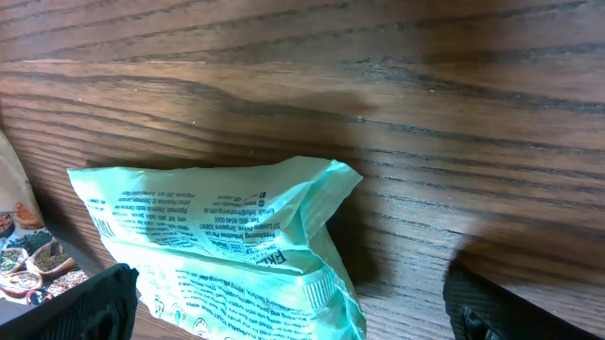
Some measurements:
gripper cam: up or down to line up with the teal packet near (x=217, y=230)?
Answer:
Up.
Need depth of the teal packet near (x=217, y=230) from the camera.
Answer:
8.3 cm.
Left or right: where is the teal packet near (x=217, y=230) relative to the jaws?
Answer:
Left.
